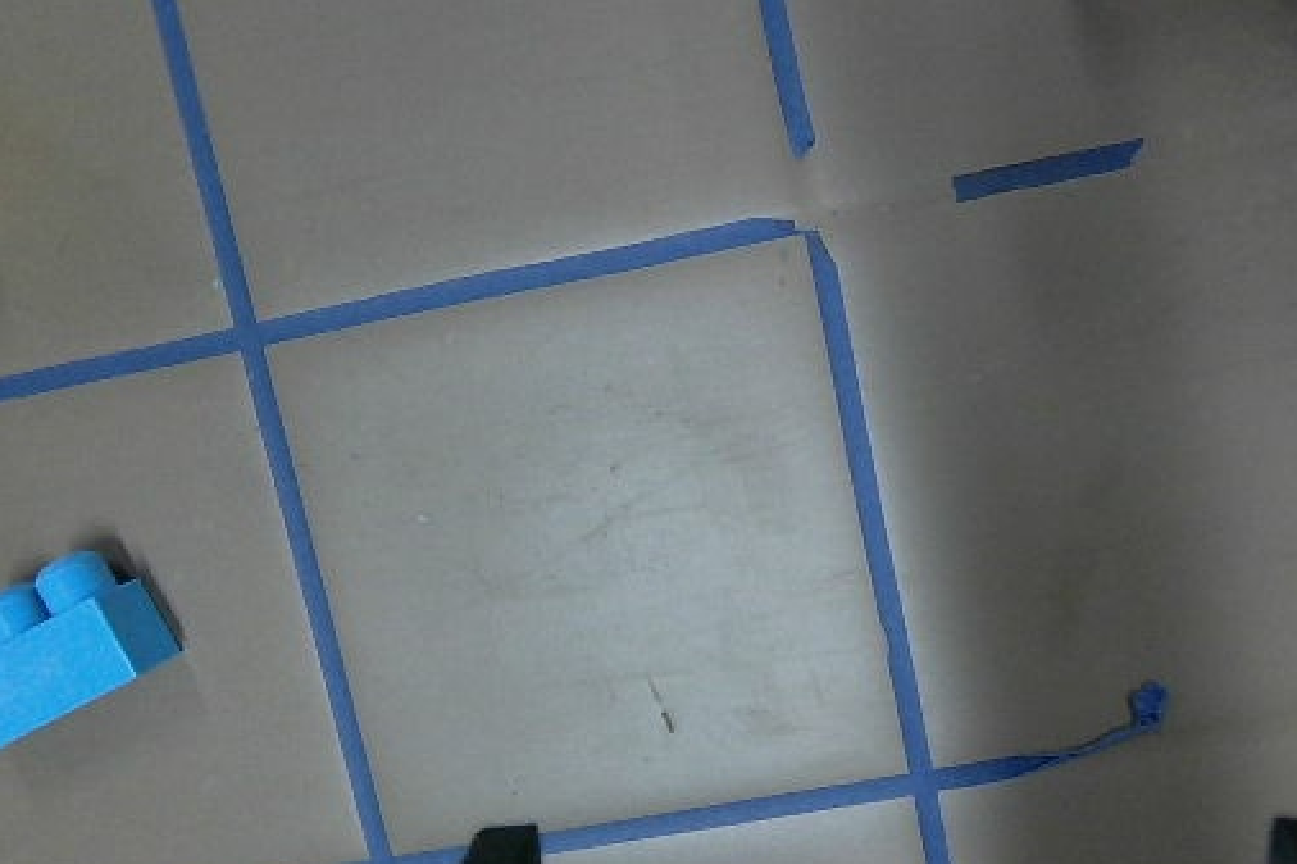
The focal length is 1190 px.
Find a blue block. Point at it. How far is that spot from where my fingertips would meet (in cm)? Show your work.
Where the fingertips would meet: pixel (911, 836), depth ~ 16.0 cm
Blue block: pixel (67, 657), depth ~ 47.9 cm
Forward = object depth - fingertip depth = 47.9 - 16.0 = 31.9 cm
Right of the fingertips ~ -31.6 cm
Down from the fingertips ~ 4.3 cm
Total distance = sqrt(forward**2 + right**2 + down**2) = sqrt(31.9**2 + (-31.6)**2 + 4.3**2) = 45.1 cm
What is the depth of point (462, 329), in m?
0.484
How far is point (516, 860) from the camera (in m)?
0.134
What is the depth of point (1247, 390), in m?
0.468
